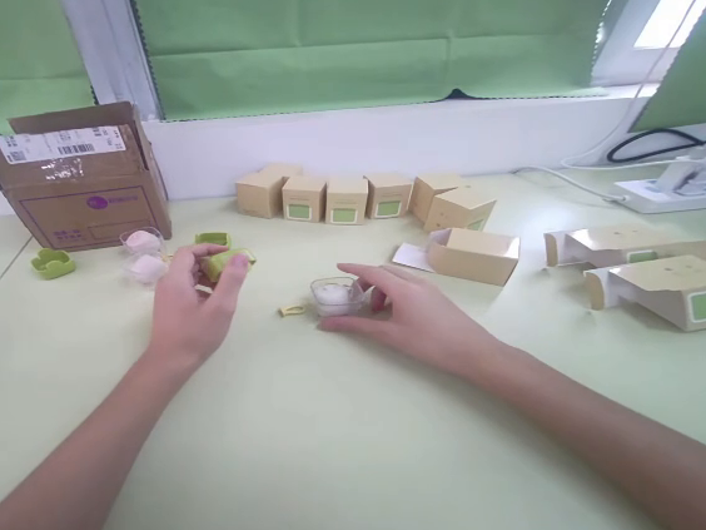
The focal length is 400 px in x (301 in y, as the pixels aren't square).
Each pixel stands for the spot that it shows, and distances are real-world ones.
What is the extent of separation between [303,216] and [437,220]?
0.17 meters

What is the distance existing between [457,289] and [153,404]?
34.0 cm

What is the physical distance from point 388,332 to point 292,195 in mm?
288

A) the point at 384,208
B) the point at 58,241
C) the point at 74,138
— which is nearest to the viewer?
the point at 74,138

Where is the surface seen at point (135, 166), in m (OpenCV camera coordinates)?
(-0.242, -0.147, 0.401)

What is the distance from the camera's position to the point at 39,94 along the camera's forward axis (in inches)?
20.26

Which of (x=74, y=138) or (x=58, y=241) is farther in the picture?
(x=58, y=241)

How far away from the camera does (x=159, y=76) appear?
54.0 centimetres

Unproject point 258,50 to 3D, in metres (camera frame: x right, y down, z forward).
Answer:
(-0.139, -0.430, 0.563)

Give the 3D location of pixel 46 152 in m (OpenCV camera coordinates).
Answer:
(-0.329, -0.161, 0.364)

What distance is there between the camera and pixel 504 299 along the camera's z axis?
467mm

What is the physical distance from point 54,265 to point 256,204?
11.03 inches

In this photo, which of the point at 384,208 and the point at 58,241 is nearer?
the point at 58,241

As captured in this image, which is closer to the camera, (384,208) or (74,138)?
(74,138)

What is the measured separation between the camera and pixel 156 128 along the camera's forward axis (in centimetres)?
56.1

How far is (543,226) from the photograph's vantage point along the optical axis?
596 mm

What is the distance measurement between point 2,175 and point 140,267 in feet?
0.68

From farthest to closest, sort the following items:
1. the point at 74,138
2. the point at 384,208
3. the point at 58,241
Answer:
the point at 384,208 > the point at 58,241 > the point at 74,138

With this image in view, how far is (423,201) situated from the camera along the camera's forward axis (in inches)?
22.18

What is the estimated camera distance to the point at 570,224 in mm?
612

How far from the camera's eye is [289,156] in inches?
24.68

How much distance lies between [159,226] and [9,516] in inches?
15.14

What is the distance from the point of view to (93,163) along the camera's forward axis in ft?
1.26
